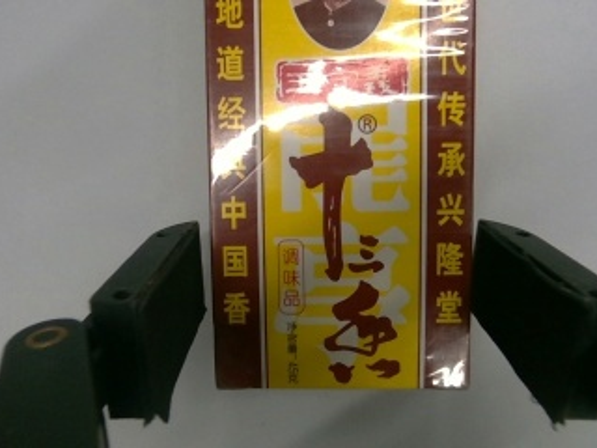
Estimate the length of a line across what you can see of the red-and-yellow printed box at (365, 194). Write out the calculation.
Real size ~ 5.3 cm
Opposite edges: (211, 194), (471, 194)
Size in pixels = 471 - 211 = 260 px
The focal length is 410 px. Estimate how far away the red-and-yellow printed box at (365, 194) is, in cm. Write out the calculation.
Depth = focal length * real size / size in pixels = 410 * 5.3 / 260 = 8.4 cm
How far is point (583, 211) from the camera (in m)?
0.111
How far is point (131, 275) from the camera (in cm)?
6.9
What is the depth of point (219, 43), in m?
0.086
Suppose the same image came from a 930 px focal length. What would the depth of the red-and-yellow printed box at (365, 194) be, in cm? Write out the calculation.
Depth = focal length * real size / size in pixels = 930 * 5.3 / 260 = 19.0 cm
